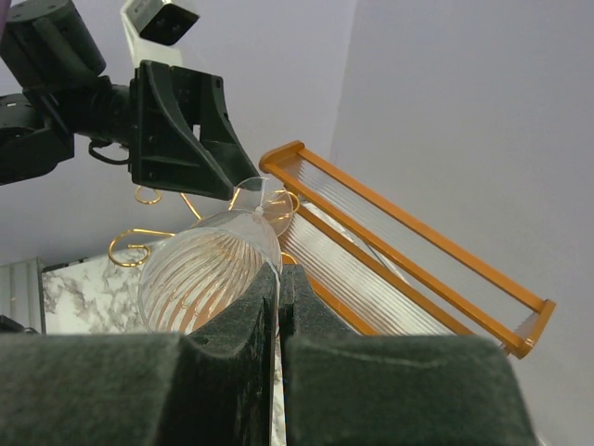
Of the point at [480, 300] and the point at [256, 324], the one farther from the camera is the point at [480, 300].
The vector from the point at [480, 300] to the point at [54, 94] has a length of 25.2 inches.
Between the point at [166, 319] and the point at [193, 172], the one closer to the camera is the point at [166, 319].
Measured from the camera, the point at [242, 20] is 27.0 inches away.
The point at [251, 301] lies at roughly 4.0 inches from the camera.
